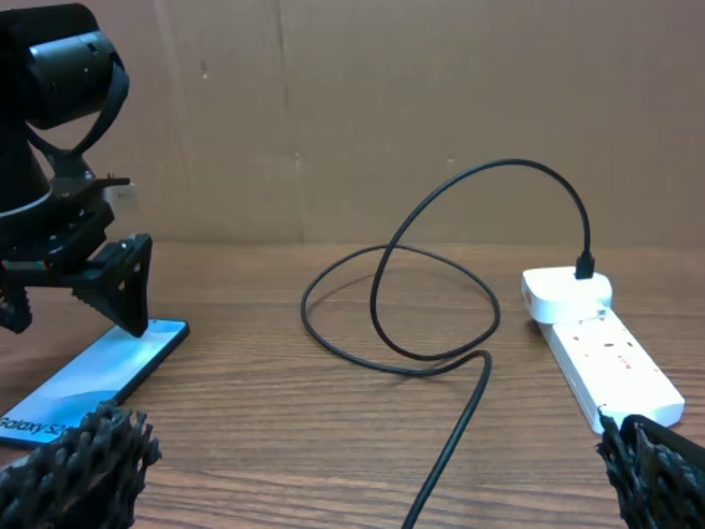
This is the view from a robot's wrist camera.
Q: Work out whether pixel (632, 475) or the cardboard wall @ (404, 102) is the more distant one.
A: Ranking pixel (632, 475) and the cardboard wall @ (404, 102) by depth, the farther comes out as the cardboard wall @ (404, 102).
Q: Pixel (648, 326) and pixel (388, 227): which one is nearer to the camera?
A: Weighing pixel (648, 326) against pixel (388, 227) for camera distance, the nearer is pixel (648, 326).
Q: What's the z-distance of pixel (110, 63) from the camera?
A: The camera is separated from pixel (110, 63) by 32.5 centimetres.
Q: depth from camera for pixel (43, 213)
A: Pixel (43, 213) has a depth from the camera of 32.2 centimetres.
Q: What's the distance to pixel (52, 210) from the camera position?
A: The range from the camera to pixel (52, 210) is 33.1 centimetres.
